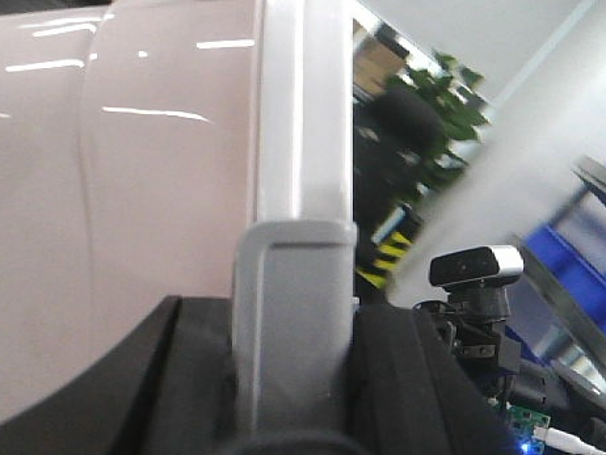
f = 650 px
From where this photo was taken, how far away is the grey clip at pixel column 290, row 374? -> about 9.9 centimeters
Estimate the extra distance from the camera to the small webcam at pixel column 474, row 270 compared with the white lid at pixel column 303, row 84. -> about 43.5 centimeters
Am I right that the bin at pixel column 9, row 217 is closer to the camera than the spot at pixel column 314, row 199, or not? -> nope
Could you figure out which of the spot at pixel column 253, row 140 and the spot at pixel column 83, row 420 is farther away? -> the spot at pixel column 253, row 140
Estimate how far the small webcam at pixel column 474, row 270 lies from the grey clip at pixel column 290, row 374 in the physical scene. -> about 47.5 centimeters
